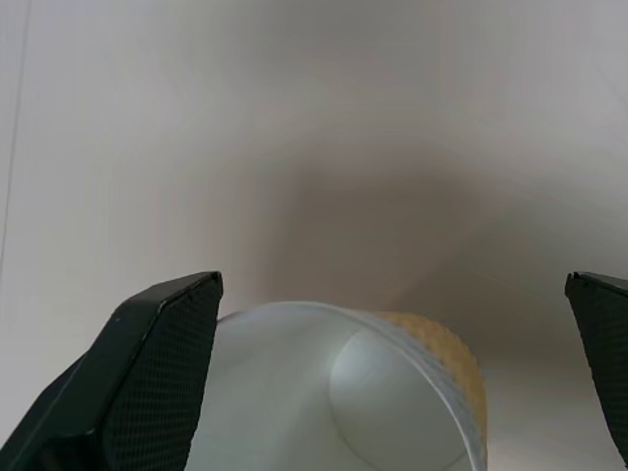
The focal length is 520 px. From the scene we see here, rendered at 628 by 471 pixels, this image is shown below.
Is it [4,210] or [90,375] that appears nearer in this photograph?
[90,375]

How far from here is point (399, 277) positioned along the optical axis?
187mm

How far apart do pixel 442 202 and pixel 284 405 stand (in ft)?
0.28

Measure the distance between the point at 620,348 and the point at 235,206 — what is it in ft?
0.53

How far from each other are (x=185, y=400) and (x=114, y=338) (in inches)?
0.72

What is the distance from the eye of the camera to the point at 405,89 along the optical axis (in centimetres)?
18.7

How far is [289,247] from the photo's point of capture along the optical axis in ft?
0.68

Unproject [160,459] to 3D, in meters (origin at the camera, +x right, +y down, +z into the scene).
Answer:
(-0.021, 0.031, 0.071)

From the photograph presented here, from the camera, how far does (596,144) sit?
16.1 cm

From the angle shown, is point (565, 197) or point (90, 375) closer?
point (90, 375)

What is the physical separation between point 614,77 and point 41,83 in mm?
266

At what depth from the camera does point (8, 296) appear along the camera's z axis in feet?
0.95

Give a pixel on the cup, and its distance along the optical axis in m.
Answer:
(351, 459), 0.181 m

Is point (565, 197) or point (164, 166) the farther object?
point (164, 166)

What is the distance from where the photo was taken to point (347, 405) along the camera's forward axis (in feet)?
0.62

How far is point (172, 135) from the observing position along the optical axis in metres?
0.23

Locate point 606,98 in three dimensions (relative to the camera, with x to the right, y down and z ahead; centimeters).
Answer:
(9.3, -4.4, 16.0)

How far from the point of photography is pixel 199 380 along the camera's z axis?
0.09 metres
